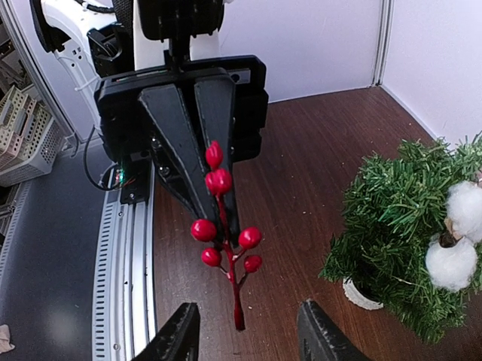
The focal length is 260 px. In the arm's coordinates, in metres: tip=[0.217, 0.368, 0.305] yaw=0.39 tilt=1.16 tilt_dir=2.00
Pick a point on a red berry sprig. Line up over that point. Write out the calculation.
Red berry sprig: at (203, 229)
Where the gripper would land: (268, 354)
Offset right in the picture ≈ -0.013 m
Offset up in the picture ≈ 0.024 m
Picture right, in the arm's axes = (cos(yaw), sin(yaw)) = (cos(0.39), sin(0.39)) = (0.925, 0.380)
Picture up, in the arm's axes = (-sin(yaw), cos(yaw)) = (-0.380, 0.925)
Move = offset right · picture right + offset up · picture up = -0.013 · (0.925, 0.380) + 0.024 · (-0.380, 0.925) = (-0.021, 0.017) m
Target = tip + move = (0.217, 0.368) + (-0.021, 0.017) = (0.196, 0.385) m
Length of the move = √((-0.021)² + 0.017²) = 0.027 m
Lined up before moving (within 0.02 m)? 0.027 ≥ 0.02, so no
